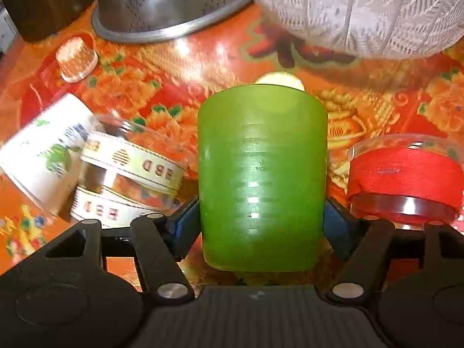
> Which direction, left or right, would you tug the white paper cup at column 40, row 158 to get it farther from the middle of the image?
left
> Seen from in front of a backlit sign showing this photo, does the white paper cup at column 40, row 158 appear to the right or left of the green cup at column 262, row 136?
left
